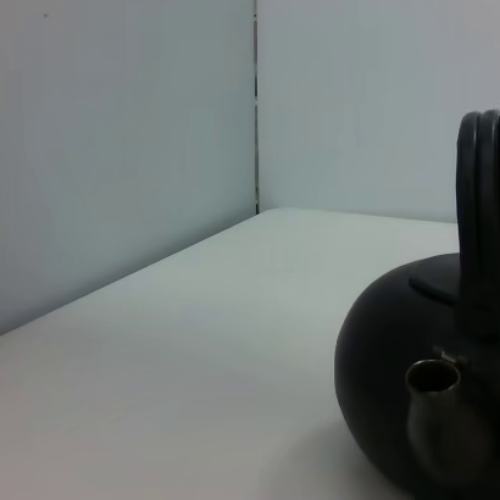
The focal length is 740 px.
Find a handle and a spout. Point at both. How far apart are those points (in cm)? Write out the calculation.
Handle: pixel (490, 185), depth ~ 26.7 cm
Spout: pixel (450, 433), depth ~ 23.8 cm
Gap in the image plane ~ 8.3 cm
Depth gap = 26.7 - 23.8 = 2.9 cm
Total distance = sqrt(gap in the image plane**2 + depth gap**2) = sqrt(8.3**2 + 2.9**2) = 8.8 cm
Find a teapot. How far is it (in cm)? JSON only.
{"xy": [455, 403], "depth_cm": 22.3}
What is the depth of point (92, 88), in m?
0.567
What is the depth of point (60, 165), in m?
0.547
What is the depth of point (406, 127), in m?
0.736
